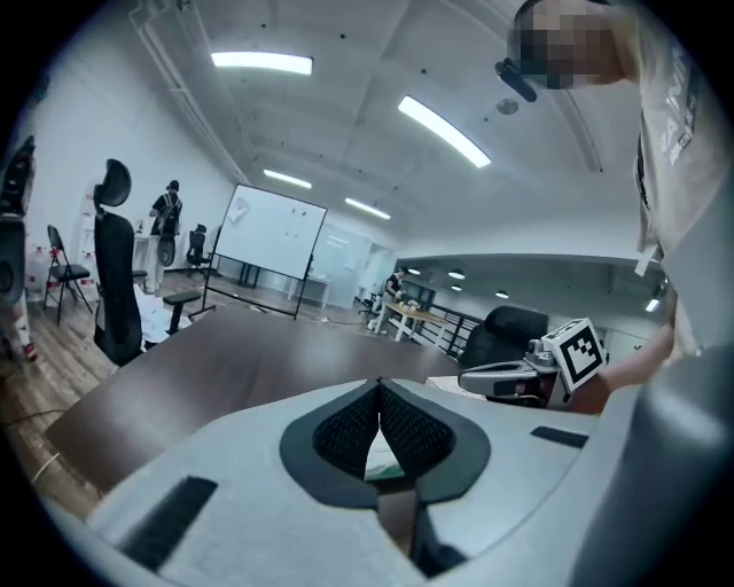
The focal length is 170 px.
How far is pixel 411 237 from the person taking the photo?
521.7 centimetres

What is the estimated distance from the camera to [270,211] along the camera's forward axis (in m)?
1.721

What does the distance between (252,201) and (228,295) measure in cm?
119.9

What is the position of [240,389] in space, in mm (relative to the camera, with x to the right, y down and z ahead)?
(-271, 194, 276)

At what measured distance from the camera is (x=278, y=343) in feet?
1.717

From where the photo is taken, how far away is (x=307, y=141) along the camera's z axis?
10.031ft

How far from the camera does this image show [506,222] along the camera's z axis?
2338 mm

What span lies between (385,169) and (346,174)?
43.95 inches

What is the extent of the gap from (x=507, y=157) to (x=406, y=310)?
3.114 m

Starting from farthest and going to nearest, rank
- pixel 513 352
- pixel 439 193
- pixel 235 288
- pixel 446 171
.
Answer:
pixel 439 193 → pixel 235 288 → pixel 446 171 → pixel 513 352

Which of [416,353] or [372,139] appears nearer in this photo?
[416,353]

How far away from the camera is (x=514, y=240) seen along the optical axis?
2.188 meters

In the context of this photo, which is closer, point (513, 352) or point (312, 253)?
point (513, 352)

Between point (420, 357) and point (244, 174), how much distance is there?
18.797 feet

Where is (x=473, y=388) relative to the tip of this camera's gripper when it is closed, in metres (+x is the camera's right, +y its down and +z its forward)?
(0.124, 0.072, 0.086)

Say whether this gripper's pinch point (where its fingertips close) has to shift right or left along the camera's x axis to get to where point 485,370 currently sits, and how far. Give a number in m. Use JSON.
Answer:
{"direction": "right", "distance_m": 0.162}

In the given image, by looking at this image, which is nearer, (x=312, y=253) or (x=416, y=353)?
(x=416, y=353)

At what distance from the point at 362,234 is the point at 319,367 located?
5.157m

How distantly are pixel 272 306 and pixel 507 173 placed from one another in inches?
196.99

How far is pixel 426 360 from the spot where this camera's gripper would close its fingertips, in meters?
0.776

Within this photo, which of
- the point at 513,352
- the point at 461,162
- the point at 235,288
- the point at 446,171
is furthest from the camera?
the point at 235,288

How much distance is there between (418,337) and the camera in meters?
4.131

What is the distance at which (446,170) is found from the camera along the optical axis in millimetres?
2915

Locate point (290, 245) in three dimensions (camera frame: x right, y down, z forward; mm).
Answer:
(-950, -554, 1847)

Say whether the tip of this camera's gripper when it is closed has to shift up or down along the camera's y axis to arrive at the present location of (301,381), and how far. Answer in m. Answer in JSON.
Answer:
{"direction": "down", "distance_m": 0.163}

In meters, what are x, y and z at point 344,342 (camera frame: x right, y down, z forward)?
(-0.124, 0.208, 0.724)

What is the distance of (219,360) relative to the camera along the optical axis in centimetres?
32.1
